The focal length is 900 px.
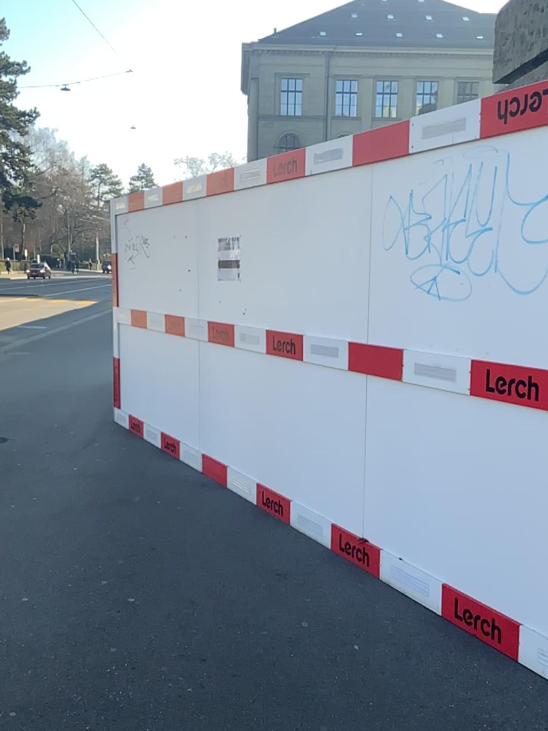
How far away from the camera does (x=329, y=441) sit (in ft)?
15.8

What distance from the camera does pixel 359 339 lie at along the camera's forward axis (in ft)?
14.7

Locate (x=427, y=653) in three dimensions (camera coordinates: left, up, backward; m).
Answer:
(-0.61, -1.14, -3.53)

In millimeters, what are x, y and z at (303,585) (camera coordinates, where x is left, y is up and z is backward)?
(-142, -1041, -4232)

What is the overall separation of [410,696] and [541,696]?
0.47 m

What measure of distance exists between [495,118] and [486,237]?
0.44 metres

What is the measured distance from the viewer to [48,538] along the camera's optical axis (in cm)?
479

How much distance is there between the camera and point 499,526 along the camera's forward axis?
11.7 feet

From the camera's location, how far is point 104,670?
11.0 feet

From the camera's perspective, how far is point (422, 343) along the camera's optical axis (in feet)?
13.1

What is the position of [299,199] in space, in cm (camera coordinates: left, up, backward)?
(-14, 90, -494)

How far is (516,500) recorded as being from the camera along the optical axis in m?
3.46

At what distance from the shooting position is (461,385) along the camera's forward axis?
3747mm

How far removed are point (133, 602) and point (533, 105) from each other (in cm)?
262

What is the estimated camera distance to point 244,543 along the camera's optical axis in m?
4.78
